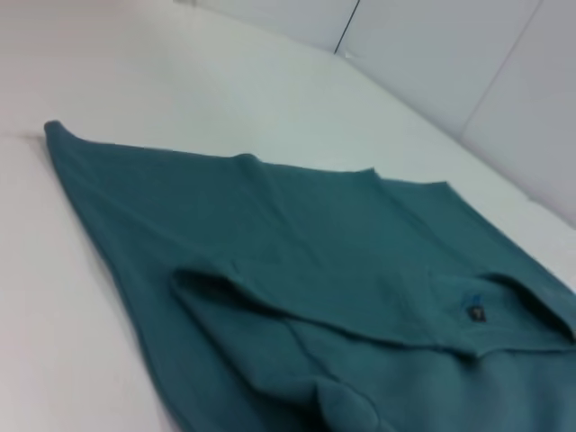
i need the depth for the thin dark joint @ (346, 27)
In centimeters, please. approximately 128.2 cm
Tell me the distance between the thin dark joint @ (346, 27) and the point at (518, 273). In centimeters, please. approximately 86.5 cm
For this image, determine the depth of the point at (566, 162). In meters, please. approximately 0.924 m
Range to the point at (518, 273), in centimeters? approximately 58.8 cm
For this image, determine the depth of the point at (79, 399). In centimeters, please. approximately 24.1 cm
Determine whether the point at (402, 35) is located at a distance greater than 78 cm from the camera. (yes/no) yes
